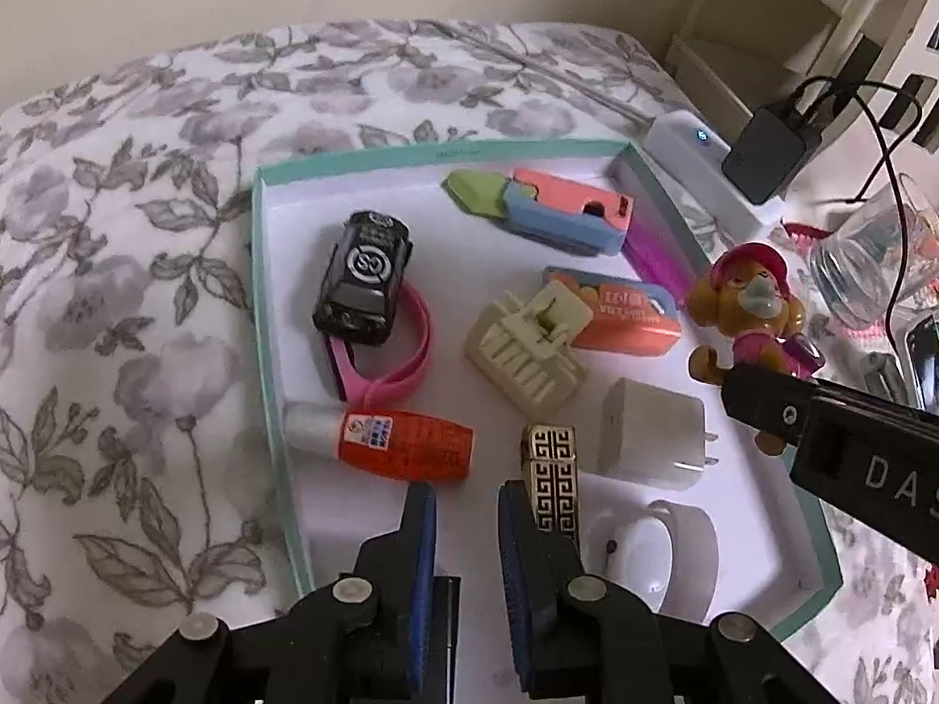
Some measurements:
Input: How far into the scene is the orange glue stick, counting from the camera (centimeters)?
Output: about 18.5 centimeters
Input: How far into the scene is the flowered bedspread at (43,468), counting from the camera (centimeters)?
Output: about 17.3 centimeters
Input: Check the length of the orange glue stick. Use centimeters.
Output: about 7.5 centimeters
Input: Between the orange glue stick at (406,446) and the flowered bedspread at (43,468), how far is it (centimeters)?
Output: about 18.3 centimeters
